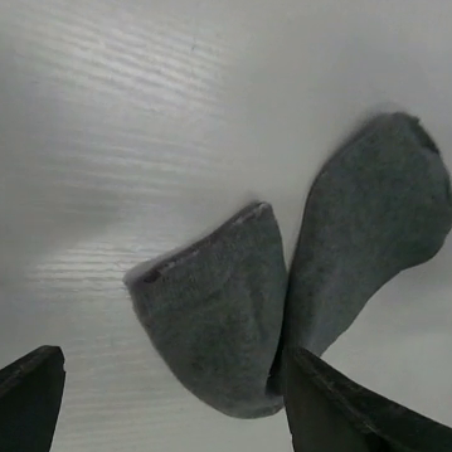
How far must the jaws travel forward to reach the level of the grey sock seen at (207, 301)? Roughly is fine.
2in.
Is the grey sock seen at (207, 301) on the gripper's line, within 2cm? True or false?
False.
